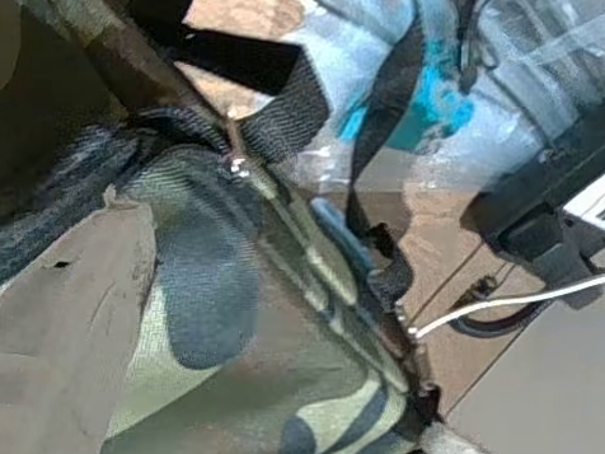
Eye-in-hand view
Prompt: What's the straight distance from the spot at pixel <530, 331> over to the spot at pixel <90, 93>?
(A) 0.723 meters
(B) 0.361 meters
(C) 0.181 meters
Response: A

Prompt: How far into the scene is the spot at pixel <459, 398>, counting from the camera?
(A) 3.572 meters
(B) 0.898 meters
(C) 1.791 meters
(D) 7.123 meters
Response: B

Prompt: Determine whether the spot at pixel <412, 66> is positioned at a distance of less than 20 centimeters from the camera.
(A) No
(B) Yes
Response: A

